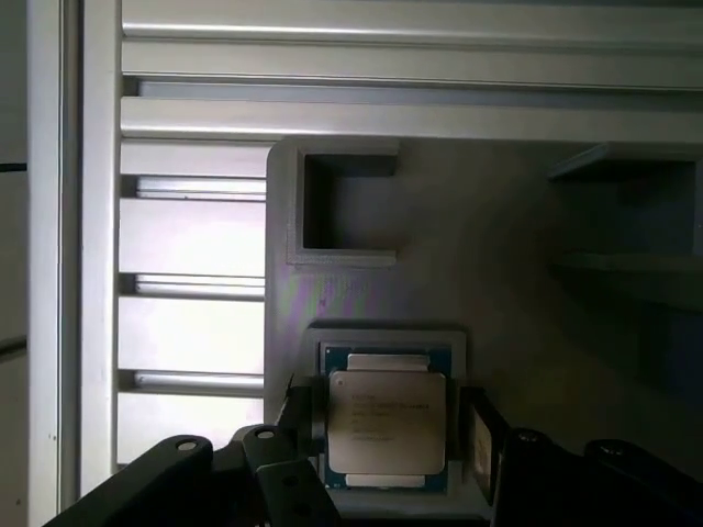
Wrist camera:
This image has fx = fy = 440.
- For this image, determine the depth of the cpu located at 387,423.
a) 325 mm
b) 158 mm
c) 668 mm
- b) 158 mm
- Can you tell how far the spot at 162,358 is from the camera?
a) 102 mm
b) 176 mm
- b) 176 mm
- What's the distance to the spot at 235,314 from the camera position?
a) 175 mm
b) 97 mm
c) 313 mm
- a) 175 mm
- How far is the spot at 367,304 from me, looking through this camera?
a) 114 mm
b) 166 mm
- b) 166 mm
